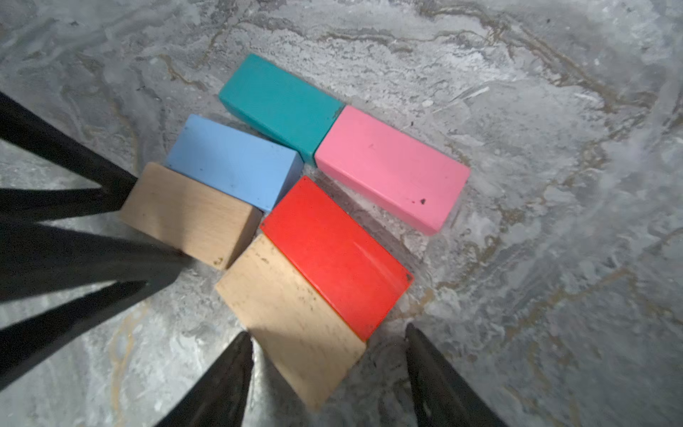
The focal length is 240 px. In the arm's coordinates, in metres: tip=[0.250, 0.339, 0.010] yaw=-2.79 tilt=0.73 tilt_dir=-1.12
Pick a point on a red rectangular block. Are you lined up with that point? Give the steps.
Red rectangular block: pixel (335, 255)
Where the gripper would land if lowered vertically: (332, 345)
Gap right in the picture ≈ 0.002 m
Gap up in the picture ≈ 0.032 m
Picture right, in the arm's axes = (cos(yaw), sin(yaw)) = (cos(-2.79), sin(-2.79)) = (-0.939, -0.344)
Picture up, in the arm's axes = (-sin(yaw), cos(yaw)) = (0.344, -0.939)
Move = gap right × picture right + gap up × picture up = 0.002 × (-0.939, -0.344) + 0.032 × (0.344, -0.939) = (0.009, -0.031) m
New position = tip + move = (0.250, 0.339) + (0.009, -0.031) = (0.259, 0.308) m
Distance to move = √(0.009² + (-0.031)²) = 0.032 m
Lined up (within 0.02 m)? 0.032 ≥ 0.02, so no
